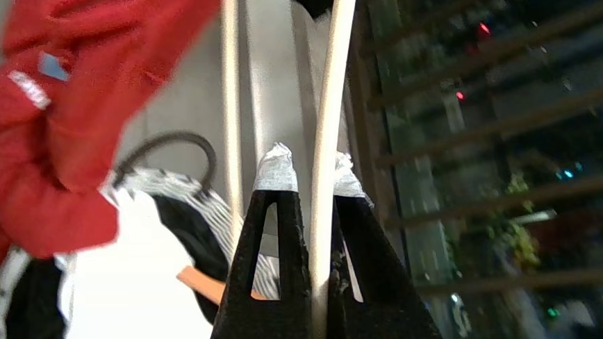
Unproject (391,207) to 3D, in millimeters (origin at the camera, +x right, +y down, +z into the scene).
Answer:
(172, 75, 885)

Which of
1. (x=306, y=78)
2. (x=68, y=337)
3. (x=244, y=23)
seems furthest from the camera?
(x=244, y=23)

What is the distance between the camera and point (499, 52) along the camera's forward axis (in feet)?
2.609

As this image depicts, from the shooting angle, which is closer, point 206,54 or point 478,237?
point 478,237

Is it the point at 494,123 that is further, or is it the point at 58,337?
the point at 494,123

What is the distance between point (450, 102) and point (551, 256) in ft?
1.020

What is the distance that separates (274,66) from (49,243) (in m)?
0.743

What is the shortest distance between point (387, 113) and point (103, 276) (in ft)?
2.102

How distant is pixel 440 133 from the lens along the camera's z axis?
33.02 inches

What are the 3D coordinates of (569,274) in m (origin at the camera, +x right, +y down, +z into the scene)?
(0.383, 0.151, 0.668)

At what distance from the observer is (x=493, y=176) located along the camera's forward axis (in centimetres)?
77.2

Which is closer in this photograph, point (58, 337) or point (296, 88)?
point (58, 337)

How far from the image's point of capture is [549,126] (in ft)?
2.388

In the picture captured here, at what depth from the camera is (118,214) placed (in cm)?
50.2

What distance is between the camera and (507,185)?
0.752 m

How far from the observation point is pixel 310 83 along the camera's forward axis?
3.116 ft

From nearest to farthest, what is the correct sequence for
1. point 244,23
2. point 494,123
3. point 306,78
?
point 494,123
point 306,78
point 244,23

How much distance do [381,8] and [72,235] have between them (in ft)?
2.577

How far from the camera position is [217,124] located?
1139 mm

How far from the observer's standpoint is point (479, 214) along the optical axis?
76.8 cm

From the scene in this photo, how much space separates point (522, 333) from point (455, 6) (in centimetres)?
58.0

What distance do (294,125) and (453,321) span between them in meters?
0.496

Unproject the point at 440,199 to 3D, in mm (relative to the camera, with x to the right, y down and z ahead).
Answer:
(248, 54, 825)
